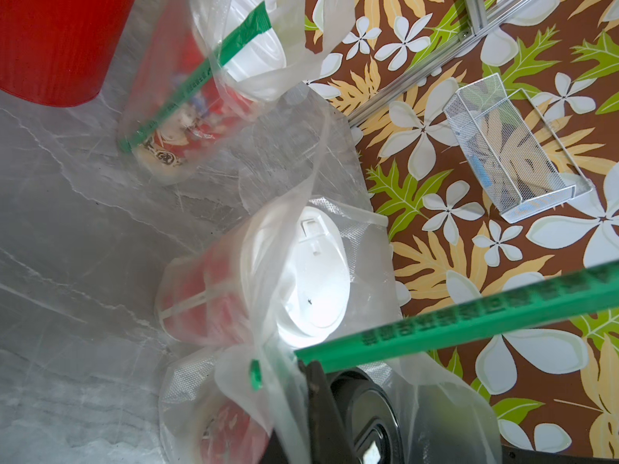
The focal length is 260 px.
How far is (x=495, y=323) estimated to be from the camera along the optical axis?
0.089m

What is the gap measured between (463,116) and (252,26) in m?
0.557

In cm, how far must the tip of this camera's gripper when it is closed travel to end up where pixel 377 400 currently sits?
10.7

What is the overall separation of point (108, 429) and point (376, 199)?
2.497ft

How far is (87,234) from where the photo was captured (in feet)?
0.759

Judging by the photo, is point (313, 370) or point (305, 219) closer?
point (313, 370)

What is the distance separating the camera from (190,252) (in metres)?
0.300

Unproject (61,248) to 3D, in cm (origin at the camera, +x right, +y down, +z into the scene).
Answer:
(-20.9, 1.3, 21.5)

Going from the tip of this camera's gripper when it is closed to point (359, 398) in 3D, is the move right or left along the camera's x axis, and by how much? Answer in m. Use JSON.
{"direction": "right", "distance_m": 0.033}

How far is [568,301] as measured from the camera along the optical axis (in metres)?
0.082

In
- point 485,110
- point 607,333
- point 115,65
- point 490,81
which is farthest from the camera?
point 485,110

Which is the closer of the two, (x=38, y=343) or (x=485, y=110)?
(x=38, y=343)

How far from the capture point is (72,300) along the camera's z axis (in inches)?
8.30

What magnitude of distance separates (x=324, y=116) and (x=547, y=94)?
49.7 centimetres

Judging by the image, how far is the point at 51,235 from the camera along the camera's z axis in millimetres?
213

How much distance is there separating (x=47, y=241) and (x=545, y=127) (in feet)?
2.748

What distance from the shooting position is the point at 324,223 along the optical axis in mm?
179

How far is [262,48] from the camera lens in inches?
8.27

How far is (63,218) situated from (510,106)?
83.0cm

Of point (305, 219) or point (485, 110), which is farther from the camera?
point (485, 110)

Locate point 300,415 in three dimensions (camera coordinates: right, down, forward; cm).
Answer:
(-0.2, 4.6, 7.0)

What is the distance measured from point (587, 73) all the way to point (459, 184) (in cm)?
29.5

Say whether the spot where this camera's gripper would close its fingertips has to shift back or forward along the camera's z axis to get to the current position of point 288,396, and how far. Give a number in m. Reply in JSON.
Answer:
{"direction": "back", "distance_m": 0.020}

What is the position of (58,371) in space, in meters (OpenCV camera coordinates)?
(-0.189, 0.098, 0.193)

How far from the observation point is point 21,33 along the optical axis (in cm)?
18.3

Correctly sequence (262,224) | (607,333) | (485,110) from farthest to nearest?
1. (485,110)
2. (607,333)
3. (262,224)

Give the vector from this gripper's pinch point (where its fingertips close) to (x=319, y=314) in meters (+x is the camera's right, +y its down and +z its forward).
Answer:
(0.007, -0.004, 0.059)
